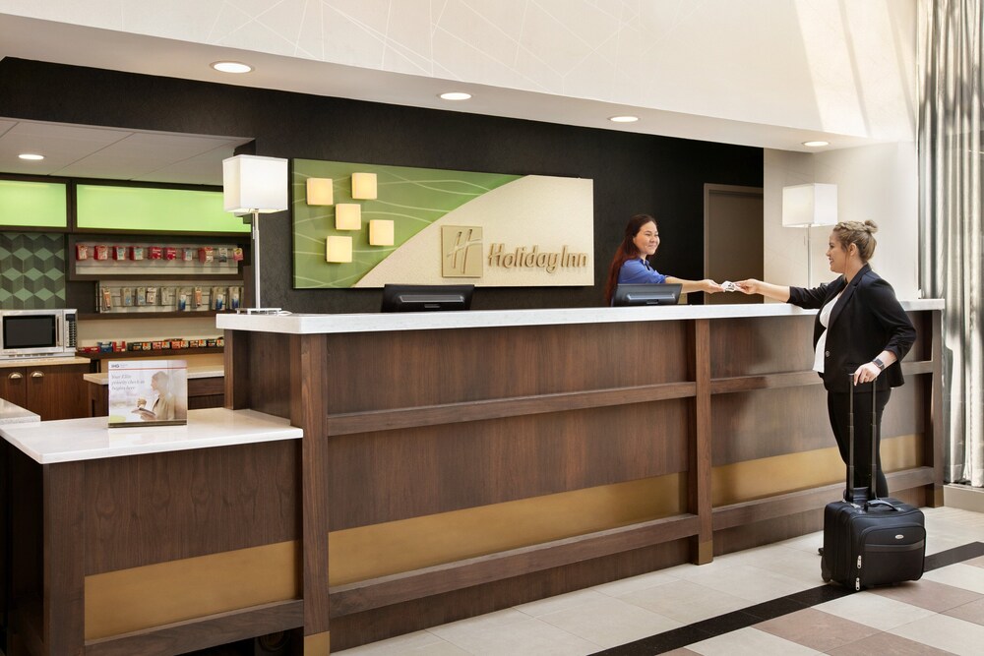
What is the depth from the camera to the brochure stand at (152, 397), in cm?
329.1
